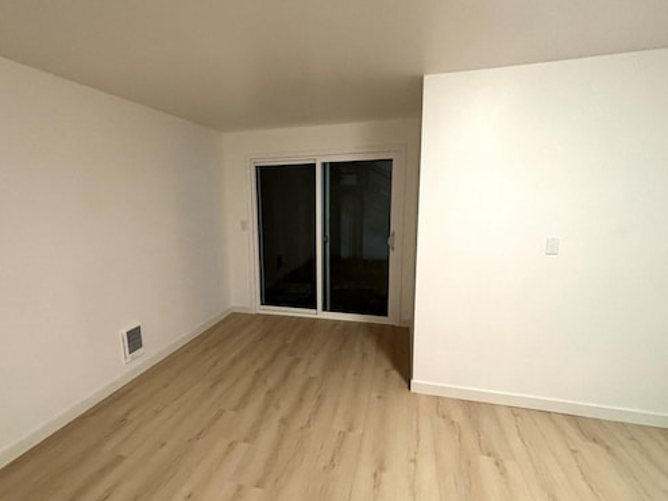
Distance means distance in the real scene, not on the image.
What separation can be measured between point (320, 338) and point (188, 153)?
8.00ft

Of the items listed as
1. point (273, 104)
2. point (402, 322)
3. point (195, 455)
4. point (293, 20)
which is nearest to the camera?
point (293, 20)

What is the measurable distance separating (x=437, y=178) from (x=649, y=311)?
1553 mm

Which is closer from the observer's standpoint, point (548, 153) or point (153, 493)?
point (153, 493)

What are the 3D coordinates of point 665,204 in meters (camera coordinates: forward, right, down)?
(2.30, 1.98, -0.27)

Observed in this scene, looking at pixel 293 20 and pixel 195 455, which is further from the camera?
pixel 195 455

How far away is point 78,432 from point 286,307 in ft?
8.73

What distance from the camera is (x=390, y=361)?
3241 millimetres

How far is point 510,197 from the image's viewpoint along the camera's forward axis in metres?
2.44

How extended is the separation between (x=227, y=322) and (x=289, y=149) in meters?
2.27

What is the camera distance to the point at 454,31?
180cm

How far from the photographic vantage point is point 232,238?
438 cm

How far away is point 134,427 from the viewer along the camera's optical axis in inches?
84.0

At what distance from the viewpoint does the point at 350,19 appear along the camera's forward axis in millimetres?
1605

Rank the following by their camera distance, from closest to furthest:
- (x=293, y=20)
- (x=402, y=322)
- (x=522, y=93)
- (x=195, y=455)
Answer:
(x=293, y=20), (x=195, y=455), (x=522, y=93), (x=402, y=322)

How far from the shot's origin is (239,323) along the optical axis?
4.09 meters

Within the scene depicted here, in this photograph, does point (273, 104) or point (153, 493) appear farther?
point (273, 104)

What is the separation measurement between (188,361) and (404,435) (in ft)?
6.61

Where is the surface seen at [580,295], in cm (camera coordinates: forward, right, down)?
(244, 161, 30)

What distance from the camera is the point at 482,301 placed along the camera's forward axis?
2564 millimetres

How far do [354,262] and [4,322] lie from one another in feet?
11.1

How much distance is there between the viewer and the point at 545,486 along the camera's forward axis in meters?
1.89

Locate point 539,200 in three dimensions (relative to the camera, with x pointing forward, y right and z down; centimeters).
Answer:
(241, 133, -32)
